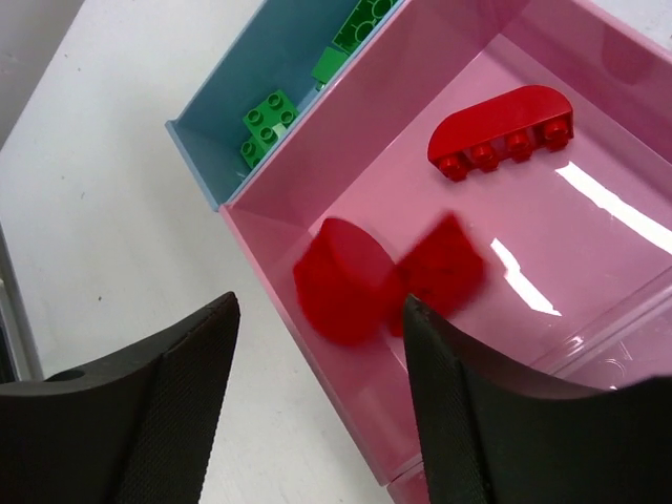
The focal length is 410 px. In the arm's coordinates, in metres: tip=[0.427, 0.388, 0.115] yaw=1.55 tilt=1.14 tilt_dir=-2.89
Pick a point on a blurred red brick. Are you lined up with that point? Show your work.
Blurred red brick: at (383, 278)
Where the gripper would land if lowered vertically: (364, 308)
Error right in the image ≈ 0.004 m
Error up in the image ≈ 0.015 m
Image right, in the arm's axes = (cos(yaw), sin(yaw)) = (cos(1.55), sin(1.55)) = (0.021, 1.000)
Image up, in the arm's axes = (-sin(yaw), cos(yaw)) = (-1.000, 0.021)
Move = error right * image right + error up * image up = 0.004 * (0.021, 1.000) + 0.015 * (-1.000, 0.021) = (-0.015, 0.004) m
Goal = tip + move = (0.427, 0.388) + (-0.015, 0.004) = (0.412, 0.392) m
Distance to move = sqrt((-0.015)^2 + 0.004^2) = 0.016 m
Lined up (within 0.02 m)? 0.016 < 0.02, so yes
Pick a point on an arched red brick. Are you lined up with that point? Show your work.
Arched red brick: at (504, 131)
Where the gripper would land if lowered vertically: (364, 308)
Error right in the image ≈ 0.060 m
Error up in the image ≈ 0.079 m
Image right, in the arm's axes = (cos(yaw), sin(yaw)) = (cos(1.55), sin(1.55)) = (0.021, 1.000)
Image up, in the arm's axes = (-sin(yaw), cos(yaw)) = (-1.000, 0.021)
Move = error right * image right + error up * image up = 0.060 * (0.021, 1.000) + 0.079 * (-1.000, 0.021) = (-0.078, 0.062) m
Goal = tip + move = (0.427, 0.388) + (-0.078, 0.062) = (0.349, 0.450) m
Distance to move = sqrt((-0.078)^2 + 0.062^2) = 0.100 m
Lined up (within 0.02 m)? 0.100 >= 0.02, so no
